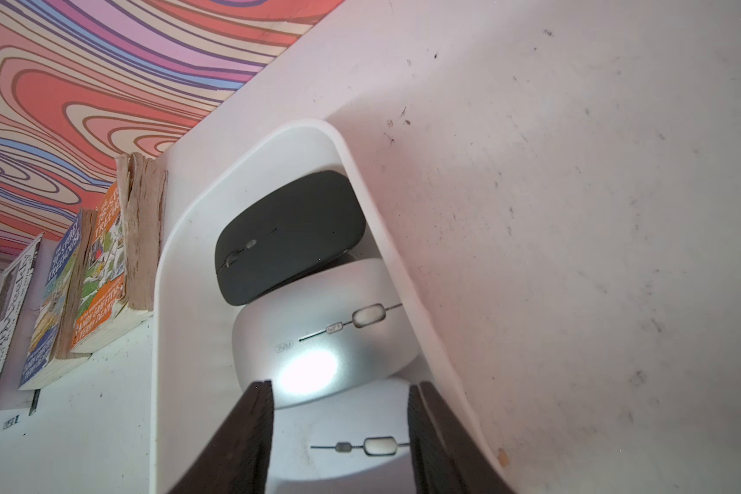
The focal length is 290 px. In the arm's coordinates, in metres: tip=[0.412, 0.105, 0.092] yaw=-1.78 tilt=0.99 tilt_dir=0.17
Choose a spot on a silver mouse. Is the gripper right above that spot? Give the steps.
Silver mouse: at (323, 337)
Spot straight below the gripper: (420, 390)
Gap right in the image ≈ -0.035 m
Gap up in the image ≈ 0.023 m
Image right, in the arm's axes = (cos(yaw), sin(yaw)) = (cos(-1.78), sin(-1.78)) = (-0.208, -0.978)
Image up, in the arm's axes = (-sin(yaw), cos(yaw)) = (0.978, -0.208)
Move = gap right × image right + gap up × image up = -0.035 × (-0.208, -0.978) + 0.023 × (0.978, -0.208) = (0.030, 0.029) m
Goal = tip + move = (0.412, 0.105) + (0.030, 0.029) = (0.442, 0.134) m
Length of the move = √(0.030² + 0.029²) = 0.042 m
Lined up (within 0.02 m)? 0.042 ≥ 0.02, so no
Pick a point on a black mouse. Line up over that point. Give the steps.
Black mouse: at (303, 225)
Spot straight below the gripper: (420, 390)
Gap right in the image ≈ -0.051 m
Gap up in the image ≈ 0.084 m
Image right, in the arm's axes = (cos(yaw), sin(yaw)) = (cos(-1.78), sin(-1.78)) = (-0.208, -0.978)
Image up, in the arm's axes = (-sin(yaw), cos(yaw)) = (0.978, -0.208)
Move = gap right × image right + gap up × image up = -0.051 × (-0.208, -0.978) + 0.084 × (0.978, -0.208) = (0.093, 0.032) m
Goal = tip + move = (0.412, 0.105) + (0.093, 0.032) = (0.505, 0.137) m
Length of the move = √(0.093² + 0.032²) = 0.098 m
Already lined up (within 0.02 m)? 0.098 ≥ 0.02, so no
